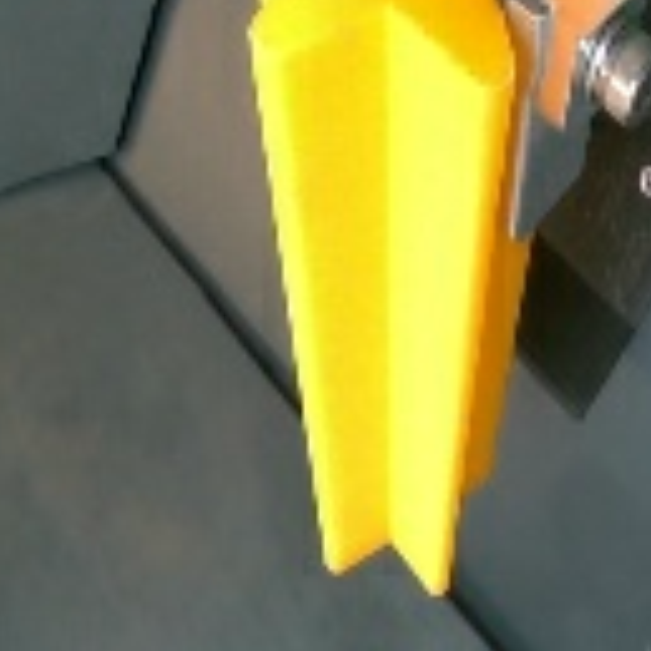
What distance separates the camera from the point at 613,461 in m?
0.354

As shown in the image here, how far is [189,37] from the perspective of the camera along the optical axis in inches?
17.73

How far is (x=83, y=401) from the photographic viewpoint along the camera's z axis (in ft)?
1.521

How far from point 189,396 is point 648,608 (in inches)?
10.06

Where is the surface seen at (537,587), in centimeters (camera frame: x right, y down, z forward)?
(10.6, 9.8, 38.9)

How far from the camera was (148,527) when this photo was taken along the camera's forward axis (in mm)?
439

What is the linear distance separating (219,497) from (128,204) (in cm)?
15.2

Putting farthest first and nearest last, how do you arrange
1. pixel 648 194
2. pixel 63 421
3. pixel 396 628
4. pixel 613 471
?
pixel 63 421 > pixel 396 628 > pixel 613 471 > pixel 648 194

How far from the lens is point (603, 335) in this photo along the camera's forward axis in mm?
329

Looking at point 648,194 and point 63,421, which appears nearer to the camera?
point 648,194

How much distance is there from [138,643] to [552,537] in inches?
8.44

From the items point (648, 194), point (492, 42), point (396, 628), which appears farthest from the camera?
point (396, 628)

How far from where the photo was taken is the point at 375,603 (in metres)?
0.413

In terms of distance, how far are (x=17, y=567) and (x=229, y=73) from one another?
0.751 feet

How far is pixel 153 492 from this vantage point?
1.456ft

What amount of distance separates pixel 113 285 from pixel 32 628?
0.146m

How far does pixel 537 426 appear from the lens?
0.373 meters

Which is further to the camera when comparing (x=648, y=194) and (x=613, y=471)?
(x=613, y=471)

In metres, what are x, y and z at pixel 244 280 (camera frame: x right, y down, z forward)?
(-0.045, -0.020, 0.462)

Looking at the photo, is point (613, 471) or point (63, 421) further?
point (63, 421)

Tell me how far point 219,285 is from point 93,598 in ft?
0.470

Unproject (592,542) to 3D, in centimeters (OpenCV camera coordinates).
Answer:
(12.7, 7.7, 36.7)

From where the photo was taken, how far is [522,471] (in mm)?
382
